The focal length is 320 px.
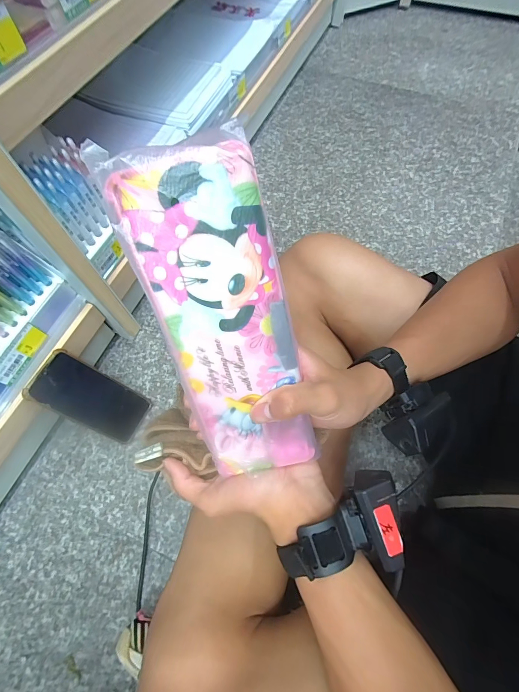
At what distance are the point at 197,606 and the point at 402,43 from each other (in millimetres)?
1511

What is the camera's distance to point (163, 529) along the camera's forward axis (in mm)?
462

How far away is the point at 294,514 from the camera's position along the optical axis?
0.247m

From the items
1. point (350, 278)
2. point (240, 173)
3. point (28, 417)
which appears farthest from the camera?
point (28, 417)

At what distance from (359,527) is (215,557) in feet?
0.526

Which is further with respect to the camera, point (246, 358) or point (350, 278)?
point (350, 278)

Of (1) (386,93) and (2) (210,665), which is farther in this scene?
(1) (386,93)

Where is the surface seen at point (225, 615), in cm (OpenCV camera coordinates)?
(-3.0, 23.8, 28.4)

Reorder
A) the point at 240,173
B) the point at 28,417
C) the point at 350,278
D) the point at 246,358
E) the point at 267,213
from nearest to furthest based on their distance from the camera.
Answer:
the point at 240,173, the point at 246,358, the point at 350,278, the point at 28,417, the point at 267,213

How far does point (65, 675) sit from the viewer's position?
1.309ft

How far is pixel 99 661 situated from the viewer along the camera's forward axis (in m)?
0.404

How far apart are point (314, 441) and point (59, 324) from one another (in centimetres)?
39.5

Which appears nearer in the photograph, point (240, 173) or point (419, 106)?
point (240, 173)

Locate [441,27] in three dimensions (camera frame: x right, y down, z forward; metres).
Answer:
(0.612, -1.074, 1.085)

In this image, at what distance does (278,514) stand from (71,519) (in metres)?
0.386

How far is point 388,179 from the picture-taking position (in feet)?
2.459

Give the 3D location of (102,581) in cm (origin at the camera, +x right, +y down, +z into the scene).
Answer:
(-21.4, 32.0, 43.8)

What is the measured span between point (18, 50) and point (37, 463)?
526mm

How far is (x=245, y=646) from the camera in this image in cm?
26.7

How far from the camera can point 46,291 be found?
0.445 m

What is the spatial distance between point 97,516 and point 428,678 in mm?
433

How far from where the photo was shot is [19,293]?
419mm

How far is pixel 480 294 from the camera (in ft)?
1.060
